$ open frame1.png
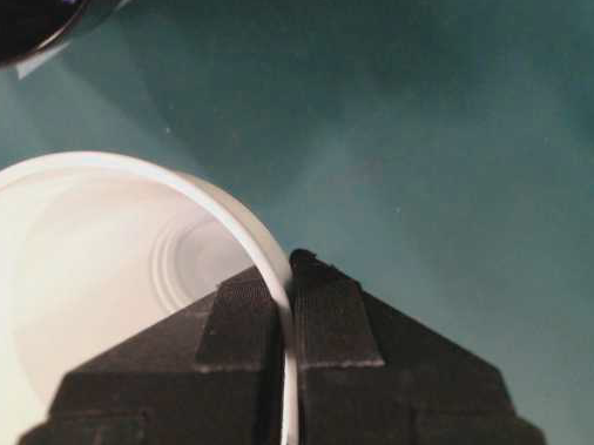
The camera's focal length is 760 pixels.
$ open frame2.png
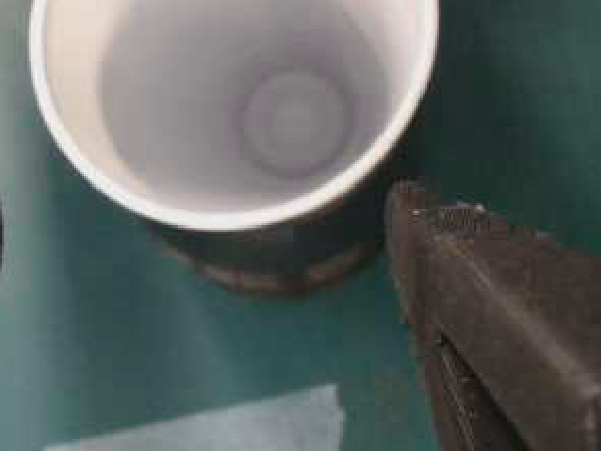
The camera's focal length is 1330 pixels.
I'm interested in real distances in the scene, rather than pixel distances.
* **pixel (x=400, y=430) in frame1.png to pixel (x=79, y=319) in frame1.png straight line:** 4 inches
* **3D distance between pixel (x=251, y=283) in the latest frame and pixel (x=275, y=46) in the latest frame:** 2 inches
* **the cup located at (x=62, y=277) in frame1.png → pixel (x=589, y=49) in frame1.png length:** 6 inches
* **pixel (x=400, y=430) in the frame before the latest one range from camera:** 3 inches
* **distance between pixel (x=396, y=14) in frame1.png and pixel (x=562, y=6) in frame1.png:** 2 inches
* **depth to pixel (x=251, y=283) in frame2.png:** 12 inches
